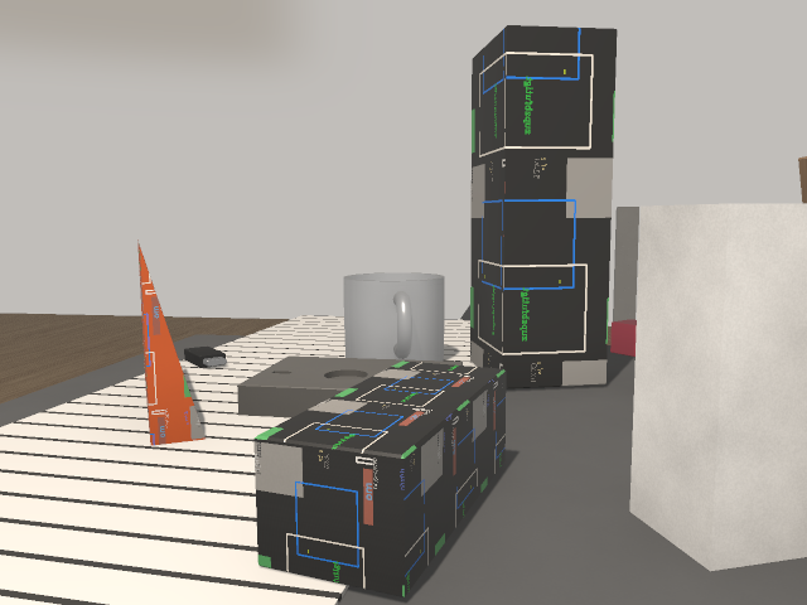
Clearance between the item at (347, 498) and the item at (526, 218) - 125 millimeters
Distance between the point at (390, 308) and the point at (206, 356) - 139 millimeters
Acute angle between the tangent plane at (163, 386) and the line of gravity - 0 deg
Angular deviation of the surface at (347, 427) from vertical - 90 deg
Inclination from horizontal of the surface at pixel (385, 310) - 90 deg
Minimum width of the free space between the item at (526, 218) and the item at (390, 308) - 19 millimeters
